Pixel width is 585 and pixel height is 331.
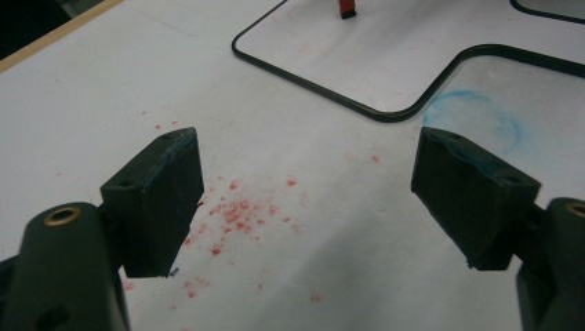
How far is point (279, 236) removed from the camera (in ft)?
0.465

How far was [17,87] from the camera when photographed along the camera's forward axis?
0.280 m

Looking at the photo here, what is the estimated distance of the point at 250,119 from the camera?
0.627 ft

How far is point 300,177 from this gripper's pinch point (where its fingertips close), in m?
0.052

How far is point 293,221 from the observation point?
14.5 cm

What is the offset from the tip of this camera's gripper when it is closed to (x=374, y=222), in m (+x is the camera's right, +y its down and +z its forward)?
(0.033, 0.031, 0.028)

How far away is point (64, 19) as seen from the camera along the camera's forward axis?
1303 millimetres

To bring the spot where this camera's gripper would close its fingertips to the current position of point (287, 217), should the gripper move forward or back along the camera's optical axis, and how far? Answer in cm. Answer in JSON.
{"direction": "forward", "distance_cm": 3.9}

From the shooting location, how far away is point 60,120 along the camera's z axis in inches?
9.23

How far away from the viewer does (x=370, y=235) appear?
133 millimetres

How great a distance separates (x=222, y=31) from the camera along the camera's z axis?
26.2 cm

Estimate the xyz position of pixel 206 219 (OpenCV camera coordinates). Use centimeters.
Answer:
(-4.5, 2.8, 15.5)

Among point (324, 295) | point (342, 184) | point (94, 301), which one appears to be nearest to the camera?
point (94, 301)

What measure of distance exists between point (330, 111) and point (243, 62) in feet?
0.291

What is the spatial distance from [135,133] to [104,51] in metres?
0.139

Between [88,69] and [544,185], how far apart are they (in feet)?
1.126

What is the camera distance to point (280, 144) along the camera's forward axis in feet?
0.570

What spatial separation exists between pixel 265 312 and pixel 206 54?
0.669 ft

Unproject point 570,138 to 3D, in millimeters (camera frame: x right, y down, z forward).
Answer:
(131, -13, 140)

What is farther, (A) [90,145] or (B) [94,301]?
(A) [90,145]

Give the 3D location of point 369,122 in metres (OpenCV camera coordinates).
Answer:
(0.043, -0.025, 0.169)

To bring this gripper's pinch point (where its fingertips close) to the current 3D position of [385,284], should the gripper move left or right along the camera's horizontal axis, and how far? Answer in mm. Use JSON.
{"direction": "right", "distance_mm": 33}

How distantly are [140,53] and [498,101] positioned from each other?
28.2 centimetres

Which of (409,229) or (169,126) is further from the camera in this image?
(169,126)

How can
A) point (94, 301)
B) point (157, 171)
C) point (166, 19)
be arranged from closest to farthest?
point (94, 301) < point (157, 171) < point (166, 19)

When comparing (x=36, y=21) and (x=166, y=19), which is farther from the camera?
(x=36, y=21)

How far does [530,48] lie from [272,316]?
0.201 m
